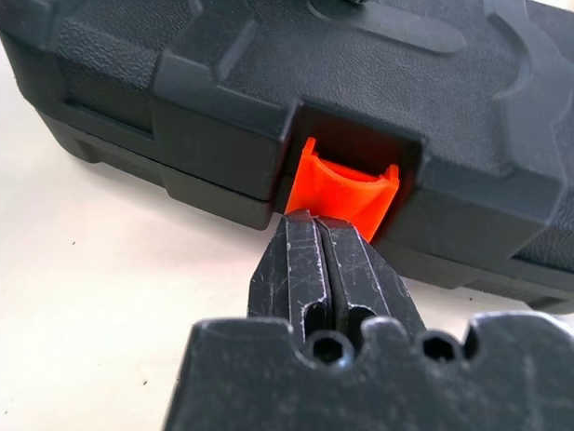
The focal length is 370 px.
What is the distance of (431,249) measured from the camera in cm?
11.6

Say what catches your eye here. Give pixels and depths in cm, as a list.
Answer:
- orange latch (346,190): 10.1 cm

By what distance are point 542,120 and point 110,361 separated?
15.5 cm

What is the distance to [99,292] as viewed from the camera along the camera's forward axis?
13.1cm

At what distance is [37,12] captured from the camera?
10.7cm

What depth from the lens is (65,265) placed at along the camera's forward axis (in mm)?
134

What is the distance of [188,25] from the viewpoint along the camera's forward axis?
0.364ft

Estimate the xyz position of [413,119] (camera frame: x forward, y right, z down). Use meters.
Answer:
(0.102, 0.035, -0.027)

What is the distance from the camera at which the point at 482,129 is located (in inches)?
4.10

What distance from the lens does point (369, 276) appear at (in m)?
0.07

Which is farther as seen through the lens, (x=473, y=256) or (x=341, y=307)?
(x=473, y=256)

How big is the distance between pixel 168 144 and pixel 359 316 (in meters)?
0.08

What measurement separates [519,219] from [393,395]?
0.254ft

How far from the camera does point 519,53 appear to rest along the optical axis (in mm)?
129

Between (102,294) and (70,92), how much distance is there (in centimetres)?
6.9

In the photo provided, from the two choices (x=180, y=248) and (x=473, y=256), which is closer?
(x=473, y=256)

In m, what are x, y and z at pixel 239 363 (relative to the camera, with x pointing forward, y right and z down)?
(0.046, -0.006, 0.018)

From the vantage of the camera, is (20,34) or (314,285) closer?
(314,285)
